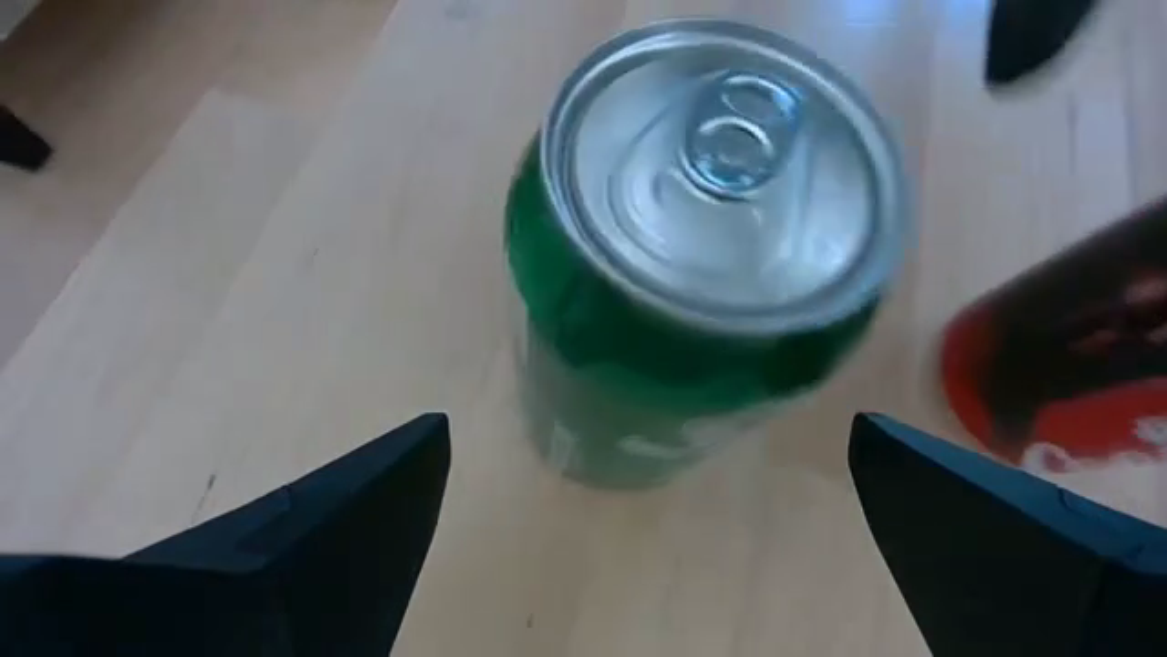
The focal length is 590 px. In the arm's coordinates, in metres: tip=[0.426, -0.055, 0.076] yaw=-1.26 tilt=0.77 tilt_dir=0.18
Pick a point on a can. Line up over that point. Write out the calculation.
Can: at (712, 239)
Where the gripper would land: (588, 502)
Error right in the picture ≈ 0.007 m
Error up in the picture ≈ 0.027 m
Picture right, in the arm's axes = (cos(yaw), sin(yaw)) = (cos(-1.26), sin(-1.26)) = (0.306, -0.952)
Picture up, in the arm's axes = (-sin(yaw), cos(yaw)) = (0.952, 0.306)
Move = error right × picture right + error up × picture up = 0.007 × (0.306, -0.952) + 0.027 × (0.952, 0.306) = (0.028, 0.002) m
Target = tip + move = (0.426, -0.055) + (0.028, 0.002) = (0.454, -0.053) m
Length of the move = √(0.028² + 0.002²) = 0.028 m
Already lined up (within 0.02 m)? 0.028 ≥ 0.02, so no
